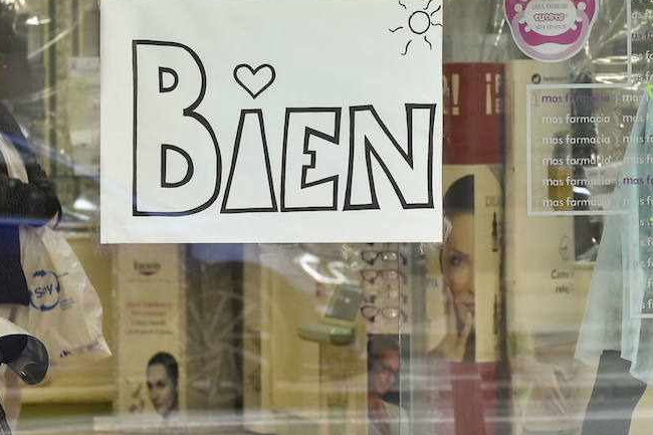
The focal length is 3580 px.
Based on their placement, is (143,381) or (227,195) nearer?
(227,195)

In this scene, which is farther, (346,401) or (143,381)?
(143,381)

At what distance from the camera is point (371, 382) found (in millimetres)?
8480

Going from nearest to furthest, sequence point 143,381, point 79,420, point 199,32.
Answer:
1. point 199,32
2. point 79,420
3. point 143,381

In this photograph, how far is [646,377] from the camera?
8173mm

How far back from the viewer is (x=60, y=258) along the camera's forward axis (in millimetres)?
8131

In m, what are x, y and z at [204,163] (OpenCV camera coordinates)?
(-0.27, -0.12, 7.99)

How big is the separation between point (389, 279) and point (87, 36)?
90 cm

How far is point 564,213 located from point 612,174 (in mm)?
142

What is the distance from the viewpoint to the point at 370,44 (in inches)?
315

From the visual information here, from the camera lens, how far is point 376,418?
27.7 ft

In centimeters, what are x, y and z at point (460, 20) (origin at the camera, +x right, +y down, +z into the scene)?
(30, -44, 805)

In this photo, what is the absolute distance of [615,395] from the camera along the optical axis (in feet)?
26.9

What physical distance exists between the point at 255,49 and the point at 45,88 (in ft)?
1.72

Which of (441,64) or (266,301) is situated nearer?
(441,64)

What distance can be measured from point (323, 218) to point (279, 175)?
0.14 meters

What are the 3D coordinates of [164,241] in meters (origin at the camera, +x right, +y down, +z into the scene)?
(-0.36, 0.05, 8.01)

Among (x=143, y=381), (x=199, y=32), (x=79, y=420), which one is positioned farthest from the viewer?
(x=143, y=381)

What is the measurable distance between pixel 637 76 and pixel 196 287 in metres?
3.33

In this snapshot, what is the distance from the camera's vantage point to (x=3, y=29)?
8.11m

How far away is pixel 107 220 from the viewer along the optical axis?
799cm

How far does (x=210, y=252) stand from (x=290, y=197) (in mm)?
769

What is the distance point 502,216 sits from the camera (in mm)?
8141
